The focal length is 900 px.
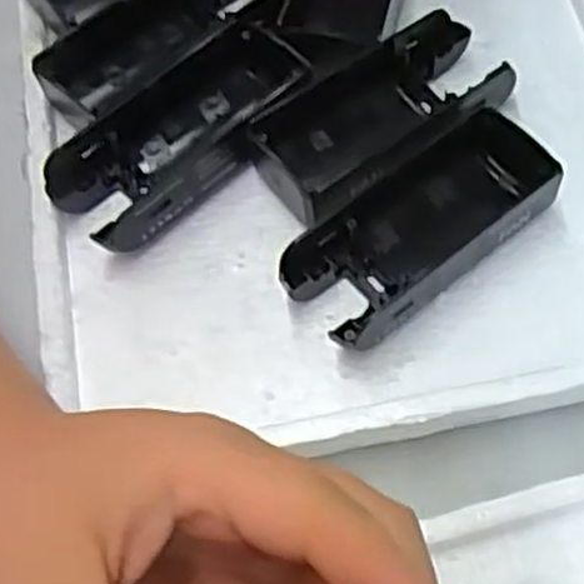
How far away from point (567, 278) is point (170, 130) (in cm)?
17.5

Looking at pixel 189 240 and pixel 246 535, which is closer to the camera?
pixel 246 535

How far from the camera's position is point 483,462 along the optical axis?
32.7cm

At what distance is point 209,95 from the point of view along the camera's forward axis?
0.391 metres

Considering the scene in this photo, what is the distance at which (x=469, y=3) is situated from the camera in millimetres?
427

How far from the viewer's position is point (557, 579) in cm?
29.2

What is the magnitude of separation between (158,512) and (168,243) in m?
0.175

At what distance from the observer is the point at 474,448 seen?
328mm

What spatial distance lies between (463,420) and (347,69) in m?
0.152

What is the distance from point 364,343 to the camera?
1.041 ft

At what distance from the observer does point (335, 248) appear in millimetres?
338

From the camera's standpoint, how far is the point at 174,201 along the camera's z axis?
354mm

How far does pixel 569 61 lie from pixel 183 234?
0.606ft

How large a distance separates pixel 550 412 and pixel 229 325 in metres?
0.127

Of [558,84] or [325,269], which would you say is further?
[558,84]

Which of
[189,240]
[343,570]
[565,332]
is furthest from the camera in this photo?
[189,240]

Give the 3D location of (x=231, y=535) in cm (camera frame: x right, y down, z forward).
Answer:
(-1.3, 5.5, 20.0)

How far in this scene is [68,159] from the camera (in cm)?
35.9

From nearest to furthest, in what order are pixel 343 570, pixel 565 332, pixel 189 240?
1. pixel 343 570
2. pixel 565 332
3. pixel 189 240

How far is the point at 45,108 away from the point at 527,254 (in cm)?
20.8

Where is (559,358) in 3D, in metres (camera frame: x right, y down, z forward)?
(0.099, 0.024, 0.321)

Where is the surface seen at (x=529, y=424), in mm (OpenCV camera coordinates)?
(89, 50, 328)

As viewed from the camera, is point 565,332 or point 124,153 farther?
point 124,153
